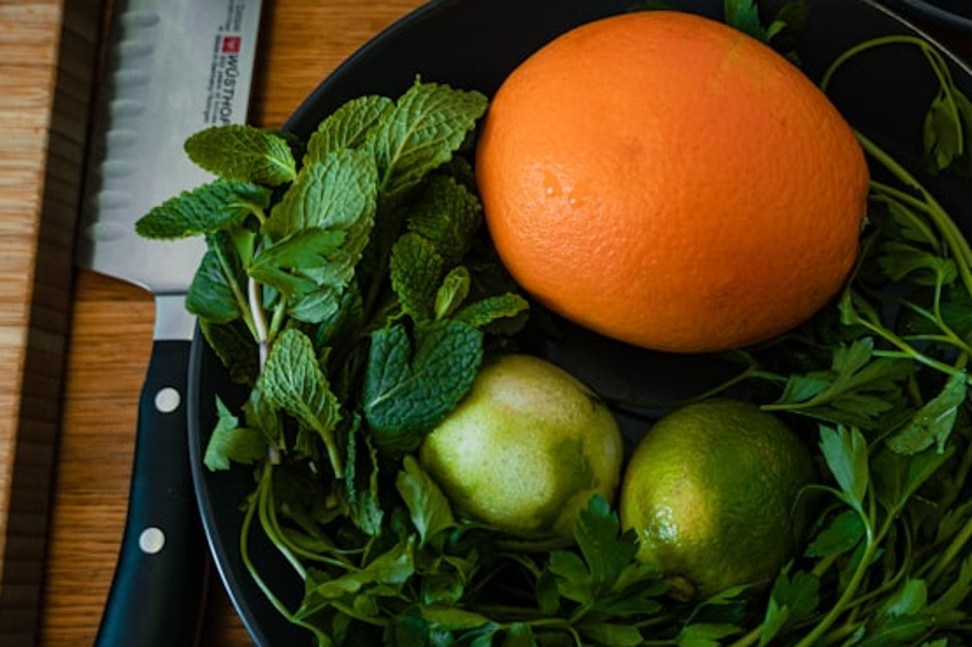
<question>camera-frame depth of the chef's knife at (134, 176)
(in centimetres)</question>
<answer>approximately 42.3 centimetres</answer>
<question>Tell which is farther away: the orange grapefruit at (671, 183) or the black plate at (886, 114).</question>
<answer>the black plate</answer>
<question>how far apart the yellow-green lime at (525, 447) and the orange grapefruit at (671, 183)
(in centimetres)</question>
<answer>approximately 8.0 centimetres</answer>
